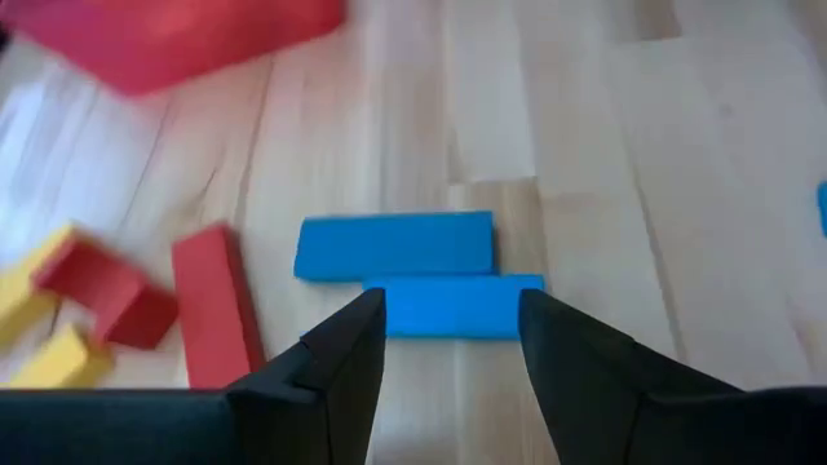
* **hand move to the yellow block at (70, 363):** 17 cm left, then 6 cm down, then 6 cm forward
* **depth reading for the long blue oblong block at (463, 308):** 17 cm
* **Wrist-cam up/down from the gripper's centerline toward the red block at (220, 330):** down
